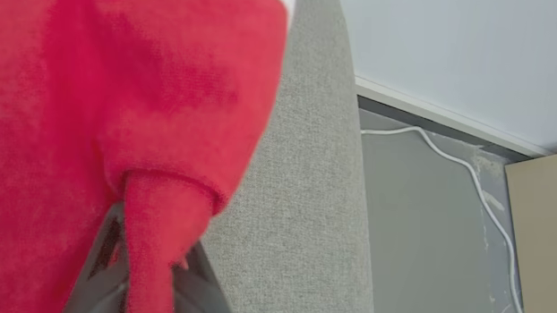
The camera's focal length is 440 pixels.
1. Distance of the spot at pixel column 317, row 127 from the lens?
About 260mm from the camera.
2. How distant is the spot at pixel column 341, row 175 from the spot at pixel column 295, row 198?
It comes to 39mm.
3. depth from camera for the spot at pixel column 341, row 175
About 258mm from the camera.
